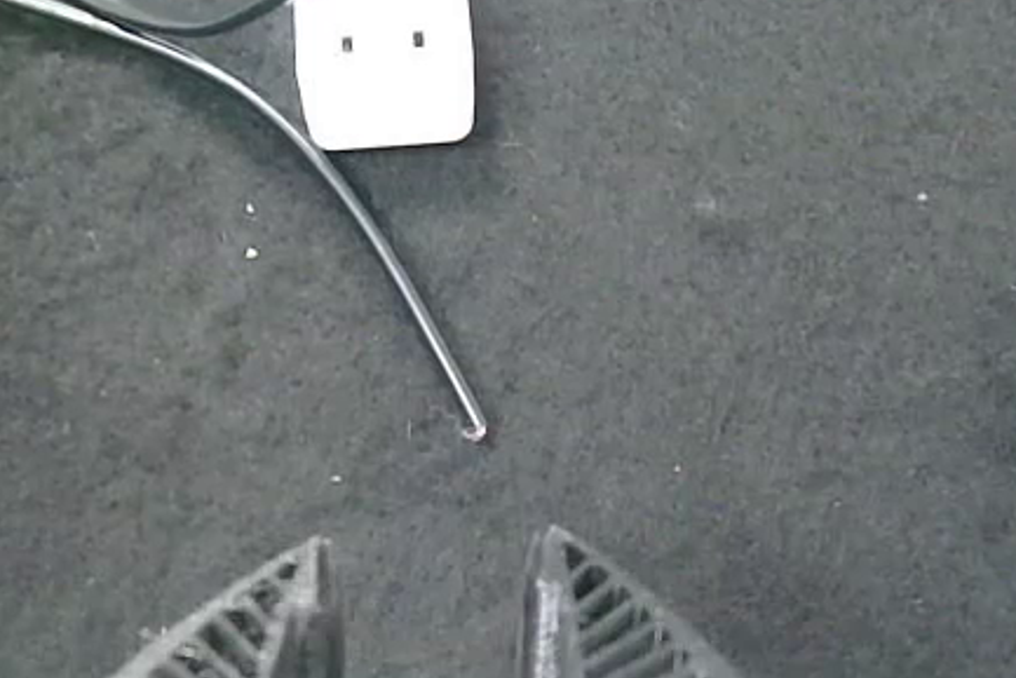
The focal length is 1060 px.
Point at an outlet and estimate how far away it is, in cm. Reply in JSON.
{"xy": [383, 24], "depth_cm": 18.1}
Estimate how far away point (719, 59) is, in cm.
20.2
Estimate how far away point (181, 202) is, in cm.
19.6
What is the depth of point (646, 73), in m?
0.202
